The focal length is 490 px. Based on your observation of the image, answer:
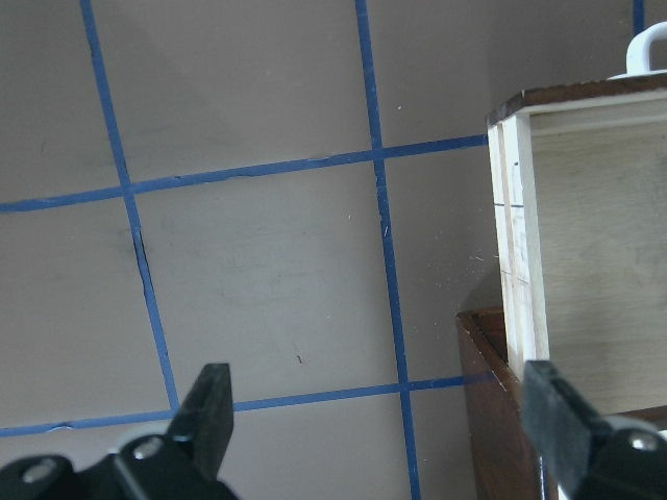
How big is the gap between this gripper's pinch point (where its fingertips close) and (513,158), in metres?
0.193

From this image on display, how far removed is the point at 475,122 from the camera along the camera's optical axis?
1.453 feet

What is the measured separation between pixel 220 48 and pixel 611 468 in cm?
43.7

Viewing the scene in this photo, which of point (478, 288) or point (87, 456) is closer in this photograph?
point (478, 288)

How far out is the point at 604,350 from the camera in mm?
351

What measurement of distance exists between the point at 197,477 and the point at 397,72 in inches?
16.16

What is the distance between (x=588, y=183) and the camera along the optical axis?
337 mm

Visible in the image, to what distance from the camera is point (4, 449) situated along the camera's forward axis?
20.37 inches

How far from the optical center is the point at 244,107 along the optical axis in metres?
0.443

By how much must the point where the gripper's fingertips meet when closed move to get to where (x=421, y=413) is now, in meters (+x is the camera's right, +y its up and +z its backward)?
(0.071, -0.131, -0.344)

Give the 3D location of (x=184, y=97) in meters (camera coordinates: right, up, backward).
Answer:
(-0.142, 0.138, -0.442)

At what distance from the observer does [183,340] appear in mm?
489

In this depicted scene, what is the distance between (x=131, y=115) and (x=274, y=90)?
0.133 meters

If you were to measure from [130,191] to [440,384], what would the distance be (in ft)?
1.175

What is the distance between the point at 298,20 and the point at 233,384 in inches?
13.98

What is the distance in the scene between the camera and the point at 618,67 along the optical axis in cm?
43.2

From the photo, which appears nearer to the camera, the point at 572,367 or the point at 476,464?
the point at 572,367

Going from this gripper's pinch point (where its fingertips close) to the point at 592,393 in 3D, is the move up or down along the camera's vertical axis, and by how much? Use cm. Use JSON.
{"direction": "down", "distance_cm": 6.7}

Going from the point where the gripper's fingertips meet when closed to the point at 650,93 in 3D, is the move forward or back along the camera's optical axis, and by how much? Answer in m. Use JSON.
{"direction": "forward", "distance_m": 0.106}

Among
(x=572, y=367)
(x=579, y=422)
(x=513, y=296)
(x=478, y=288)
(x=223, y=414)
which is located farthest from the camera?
(x=478, y=288)

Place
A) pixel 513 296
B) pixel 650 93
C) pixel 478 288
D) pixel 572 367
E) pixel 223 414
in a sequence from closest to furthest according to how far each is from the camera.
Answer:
pixel 223 414
pixel 650 93
pixel 513 296
pixel 572 367
pixel 478 288

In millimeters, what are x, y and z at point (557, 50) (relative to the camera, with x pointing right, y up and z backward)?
(190, 176, -429)

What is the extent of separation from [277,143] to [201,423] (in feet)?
1.188

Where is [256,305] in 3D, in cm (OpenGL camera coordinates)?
(-8.4, -5.6, -48.1)

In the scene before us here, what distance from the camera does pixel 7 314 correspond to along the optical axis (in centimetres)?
48.6

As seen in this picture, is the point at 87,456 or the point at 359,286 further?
the point at 87,456

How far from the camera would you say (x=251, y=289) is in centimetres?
47.8
